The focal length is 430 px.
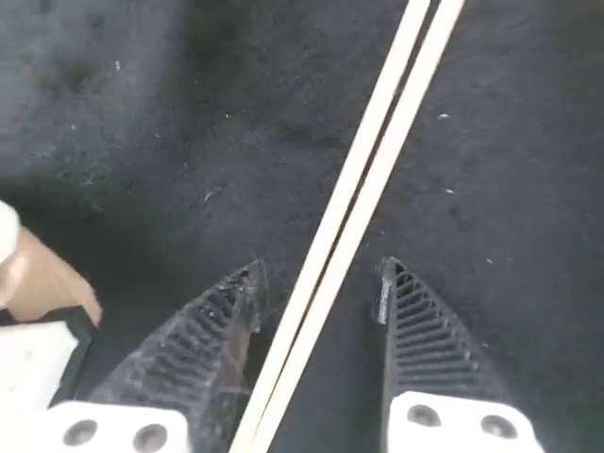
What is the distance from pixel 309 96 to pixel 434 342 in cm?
9.1

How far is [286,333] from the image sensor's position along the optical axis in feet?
0.459

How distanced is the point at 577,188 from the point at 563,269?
0.086 ft

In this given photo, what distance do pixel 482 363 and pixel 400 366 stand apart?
0.056ft

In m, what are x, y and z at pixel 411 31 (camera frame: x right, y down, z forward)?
(0.038, -0.064, 0.145)

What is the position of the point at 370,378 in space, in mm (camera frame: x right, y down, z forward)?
(24, 52, 141)

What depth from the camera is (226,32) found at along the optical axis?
15.0cm

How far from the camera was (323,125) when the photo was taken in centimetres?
14.7

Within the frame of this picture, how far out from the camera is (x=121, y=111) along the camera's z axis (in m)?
0.154

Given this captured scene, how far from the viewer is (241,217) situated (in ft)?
0.485

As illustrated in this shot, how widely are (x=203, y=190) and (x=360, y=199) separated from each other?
0.055m

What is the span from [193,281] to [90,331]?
0.039 m

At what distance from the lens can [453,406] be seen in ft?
0.257

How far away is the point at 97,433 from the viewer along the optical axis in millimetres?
73

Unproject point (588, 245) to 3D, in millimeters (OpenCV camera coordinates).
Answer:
(92, 8, 136)

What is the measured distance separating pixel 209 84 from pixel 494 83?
0.096 metres

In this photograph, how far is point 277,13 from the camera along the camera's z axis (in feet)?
0.486

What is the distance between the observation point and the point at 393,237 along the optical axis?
0.142 m
